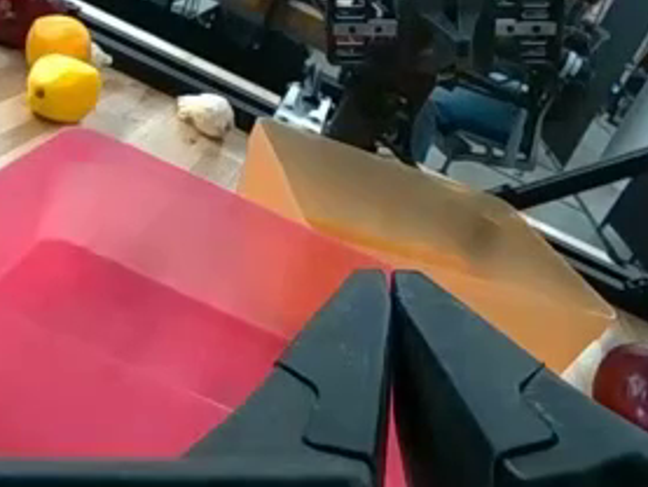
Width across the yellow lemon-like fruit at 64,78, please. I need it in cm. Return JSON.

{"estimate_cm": 5.1}

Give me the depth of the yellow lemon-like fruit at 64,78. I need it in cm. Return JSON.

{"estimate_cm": 57.2}

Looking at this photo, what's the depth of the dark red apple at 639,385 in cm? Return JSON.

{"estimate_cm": 49.9}

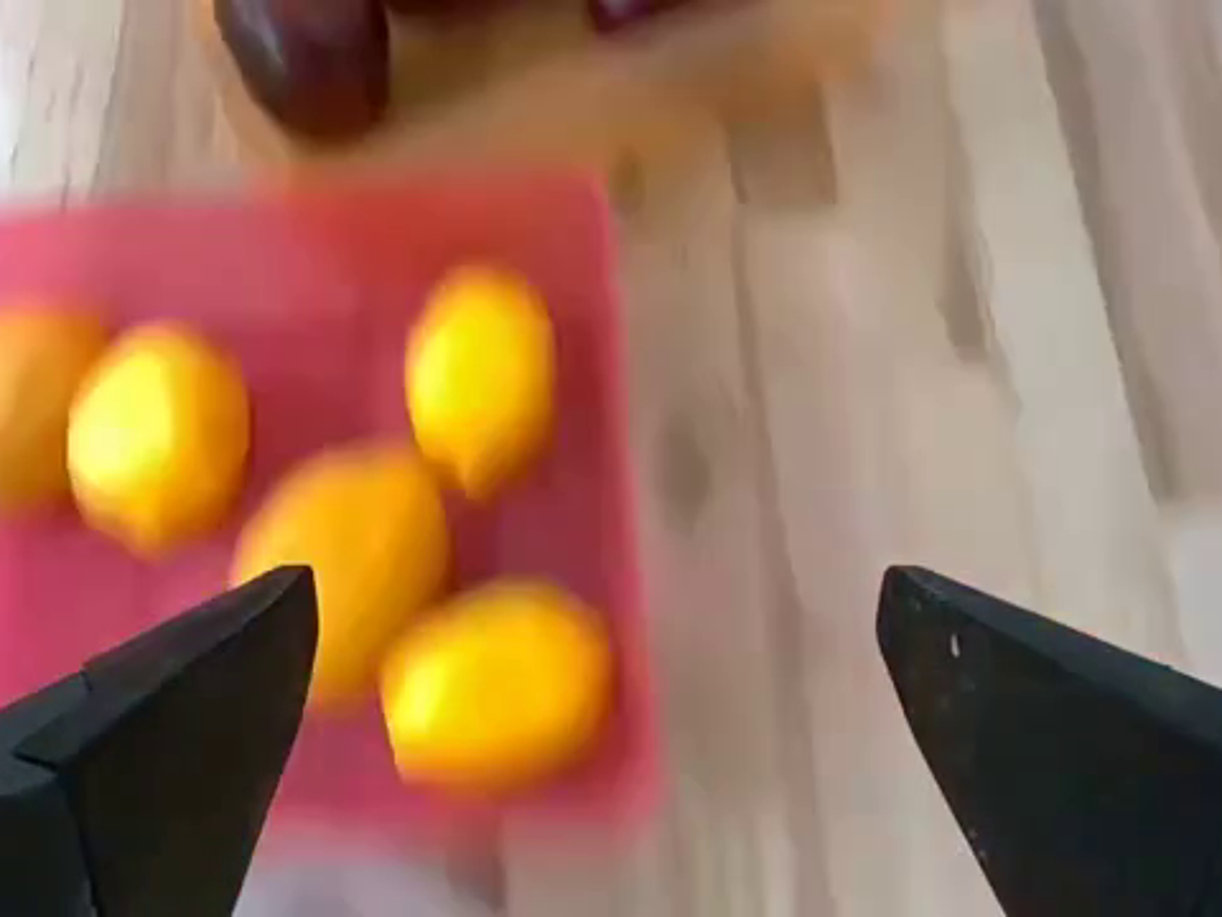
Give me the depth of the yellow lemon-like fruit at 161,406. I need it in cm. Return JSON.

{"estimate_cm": 25.5}

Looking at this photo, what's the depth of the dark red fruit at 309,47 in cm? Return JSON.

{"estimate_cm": 27.7}

